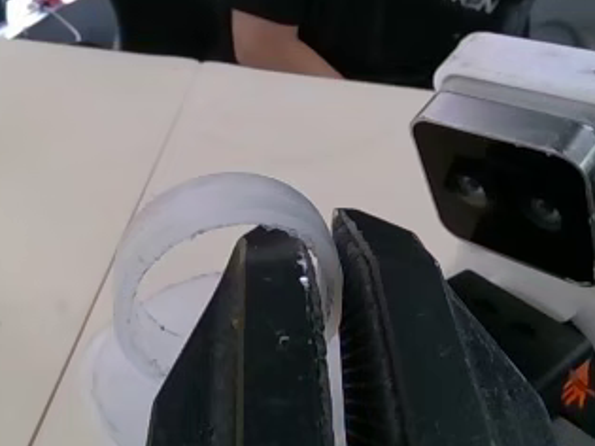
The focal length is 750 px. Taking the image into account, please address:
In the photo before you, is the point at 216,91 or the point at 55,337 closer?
the point at 55,337

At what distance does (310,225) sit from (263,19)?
2.739ft

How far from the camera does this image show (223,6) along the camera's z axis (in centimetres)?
90.0

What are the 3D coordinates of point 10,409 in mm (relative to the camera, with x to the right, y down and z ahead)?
(-130, 84, 331)

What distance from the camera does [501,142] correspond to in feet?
0.479

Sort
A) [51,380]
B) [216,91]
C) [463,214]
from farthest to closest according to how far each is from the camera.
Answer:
[216,91]
[51,380]
[463,214]

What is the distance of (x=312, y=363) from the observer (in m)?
0.067

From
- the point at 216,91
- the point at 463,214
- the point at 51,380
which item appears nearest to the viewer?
the point at 463,214

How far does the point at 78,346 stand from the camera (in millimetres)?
369

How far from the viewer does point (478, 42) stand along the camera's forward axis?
165 mm

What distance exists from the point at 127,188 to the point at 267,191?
1.345 ft

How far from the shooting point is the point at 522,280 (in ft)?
0.605

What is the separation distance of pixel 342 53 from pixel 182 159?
45.6 cm

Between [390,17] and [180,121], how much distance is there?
42.8 cm

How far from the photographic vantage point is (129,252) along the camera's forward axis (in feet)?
0.361

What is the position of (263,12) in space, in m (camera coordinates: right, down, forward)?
(-0.041, -0.254, 0.883)

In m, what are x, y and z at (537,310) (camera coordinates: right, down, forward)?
(0.056, 0.021, 0.180)

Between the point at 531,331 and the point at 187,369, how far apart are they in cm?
12.2

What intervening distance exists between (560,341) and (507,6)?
862 mm

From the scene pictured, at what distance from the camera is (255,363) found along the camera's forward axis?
0.066 meters

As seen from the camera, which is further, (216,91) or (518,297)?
(216,91)

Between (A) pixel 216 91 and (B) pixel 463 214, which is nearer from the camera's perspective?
(B) pixel 463 214

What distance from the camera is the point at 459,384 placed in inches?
2.62
